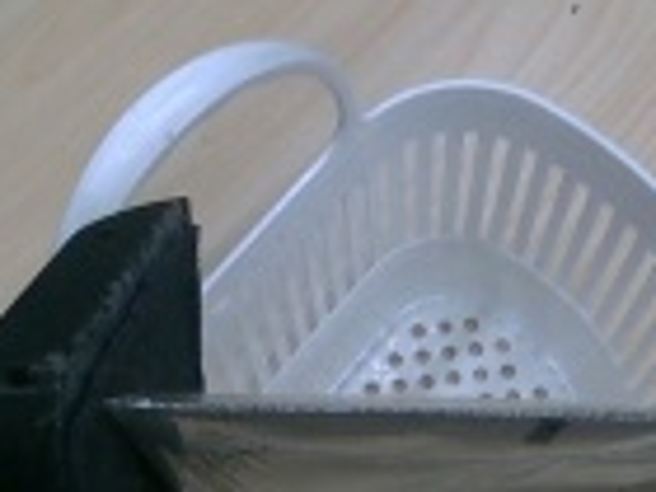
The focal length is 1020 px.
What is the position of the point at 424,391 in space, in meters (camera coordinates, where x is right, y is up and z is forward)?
(0.030, -0.045, 0.315)

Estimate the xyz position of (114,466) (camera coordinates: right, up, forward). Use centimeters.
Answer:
(-1.6, -1.7, 8.1)

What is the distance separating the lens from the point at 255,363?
0.271m

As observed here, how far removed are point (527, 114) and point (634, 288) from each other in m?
0.054

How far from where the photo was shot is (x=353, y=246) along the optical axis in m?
0.279

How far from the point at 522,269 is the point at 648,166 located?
0.083m

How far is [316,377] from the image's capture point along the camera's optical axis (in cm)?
30.6

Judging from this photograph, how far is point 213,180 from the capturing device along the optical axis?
36.0 centimetres

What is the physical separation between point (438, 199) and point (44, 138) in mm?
159

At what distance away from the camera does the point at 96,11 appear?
0.397 meters

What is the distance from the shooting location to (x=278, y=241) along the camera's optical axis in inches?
9.45

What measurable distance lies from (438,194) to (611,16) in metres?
0.146

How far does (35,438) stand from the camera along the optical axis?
71mm

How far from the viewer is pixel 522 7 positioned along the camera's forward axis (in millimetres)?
386

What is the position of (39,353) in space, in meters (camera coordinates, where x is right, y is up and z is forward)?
(-0.020, -0.008, 0.075)

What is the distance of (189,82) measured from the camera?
0.591 ft

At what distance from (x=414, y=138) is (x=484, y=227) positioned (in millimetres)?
49

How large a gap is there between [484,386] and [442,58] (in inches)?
5.12
